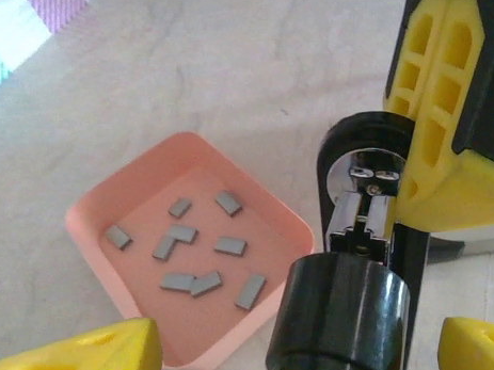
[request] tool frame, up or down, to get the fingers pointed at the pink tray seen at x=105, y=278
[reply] Down
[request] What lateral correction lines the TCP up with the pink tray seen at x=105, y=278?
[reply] Left: 5.6 in
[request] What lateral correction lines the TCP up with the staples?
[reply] Left: 2.1 in
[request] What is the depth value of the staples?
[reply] Around 13.4 in
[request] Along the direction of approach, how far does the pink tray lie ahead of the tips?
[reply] Around 7.1 in
